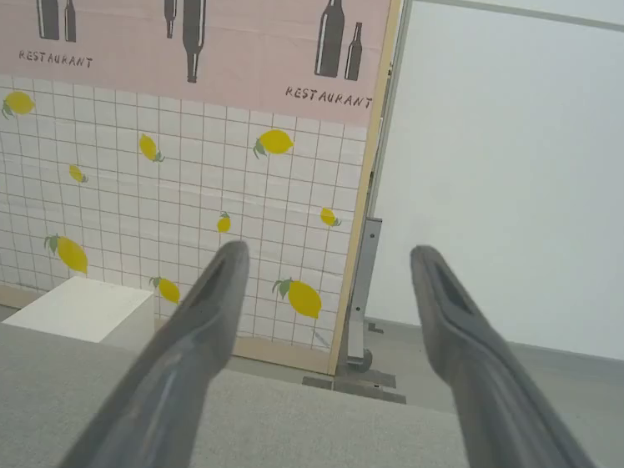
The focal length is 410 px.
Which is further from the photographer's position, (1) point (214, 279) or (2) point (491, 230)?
(2) point (491, 230)

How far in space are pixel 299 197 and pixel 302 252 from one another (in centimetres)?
13.1

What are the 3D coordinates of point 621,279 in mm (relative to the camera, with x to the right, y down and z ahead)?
(791, 118, 1030)

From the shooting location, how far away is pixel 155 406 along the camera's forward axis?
0.219 feet

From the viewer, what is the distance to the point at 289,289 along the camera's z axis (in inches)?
38.71

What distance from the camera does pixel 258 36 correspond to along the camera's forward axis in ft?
2.603

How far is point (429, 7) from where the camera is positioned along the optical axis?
0.873m

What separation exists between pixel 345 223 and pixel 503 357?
83.1 centimetres

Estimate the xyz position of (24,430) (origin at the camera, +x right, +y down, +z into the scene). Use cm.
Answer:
(-25.7, 17.6, 37.0)

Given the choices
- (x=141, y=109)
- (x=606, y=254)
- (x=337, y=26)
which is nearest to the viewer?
(x=337, y=26)

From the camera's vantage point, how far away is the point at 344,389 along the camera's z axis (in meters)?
0.972

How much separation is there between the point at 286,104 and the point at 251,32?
0.501 feet

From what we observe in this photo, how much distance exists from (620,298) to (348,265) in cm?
73.0

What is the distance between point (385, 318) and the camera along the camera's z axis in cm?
116.3

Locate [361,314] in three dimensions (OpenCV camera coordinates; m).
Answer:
(0.136, 0.219, 1.122)

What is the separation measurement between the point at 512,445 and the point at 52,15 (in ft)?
3.534

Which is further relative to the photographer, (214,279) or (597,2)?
(597,2)

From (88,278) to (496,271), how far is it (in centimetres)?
105.6

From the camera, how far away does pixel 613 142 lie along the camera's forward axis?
917 mm

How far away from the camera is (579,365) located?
1189mm

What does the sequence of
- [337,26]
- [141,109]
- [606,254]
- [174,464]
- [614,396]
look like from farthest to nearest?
[614,396], [606,254], [141,109], [337,26], [174,464]

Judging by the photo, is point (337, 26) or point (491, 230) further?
point (491, 230)

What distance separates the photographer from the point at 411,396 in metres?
0.970
